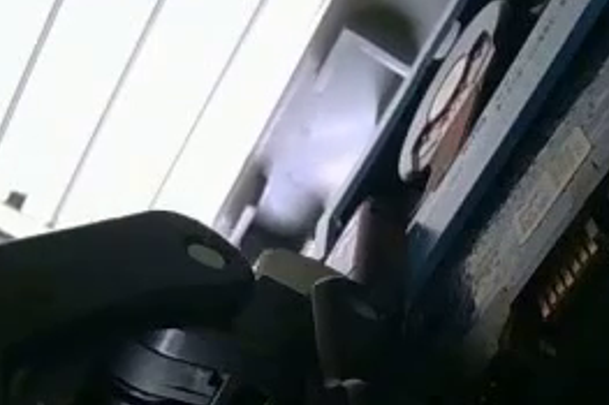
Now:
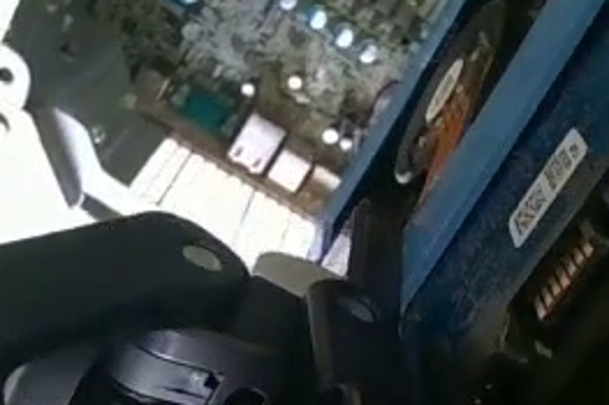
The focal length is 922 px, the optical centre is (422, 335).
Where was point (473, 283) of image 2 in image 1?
moved
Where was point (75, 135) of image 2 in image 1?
out of view
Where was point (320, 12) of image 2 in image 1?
out of view
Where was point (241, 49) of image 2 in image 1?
out of view
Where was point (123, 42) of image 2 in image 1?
out of view
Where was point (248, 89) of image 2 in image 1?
out of view
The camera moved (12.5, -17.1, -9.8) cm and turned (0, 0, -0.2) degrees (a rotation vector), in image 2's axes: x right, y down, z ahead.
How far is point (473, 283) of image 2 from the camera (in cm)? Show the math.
Match in image 1: it moved, so can't triangulate
Estimated depth ≈ 12.3 cm
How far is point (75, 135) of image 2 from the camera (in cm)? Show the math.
Match in image 1: out of view, so can't triangulate
Estimated depth ≈ 30.0 cm
